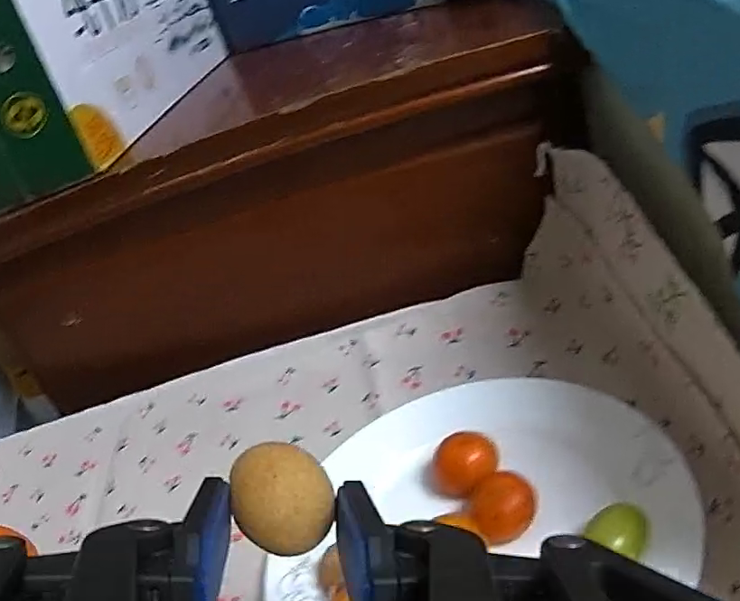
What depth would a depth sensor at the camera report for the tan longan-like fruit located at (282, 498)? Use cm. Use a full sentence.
From the viewpoint of this photo, the tan longan-like fruit located at (282, 498) is 13.7 cm away.
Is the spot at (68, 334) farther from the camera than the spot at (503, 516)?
yes
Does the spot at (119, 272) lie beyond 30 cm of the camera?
yes
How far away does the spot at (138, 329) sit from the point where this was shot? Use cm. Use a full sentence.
Along the camera's viewing axis, the spot at (138, 329) is 49.0 cm out.
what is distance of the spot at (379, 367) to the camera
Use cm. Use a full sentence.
The depth of the spot at (379, 367) is 43.4 cm.
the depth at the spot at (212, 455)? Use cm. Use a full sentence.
The depth of the spot at (212, 455) is 41.1 cm.
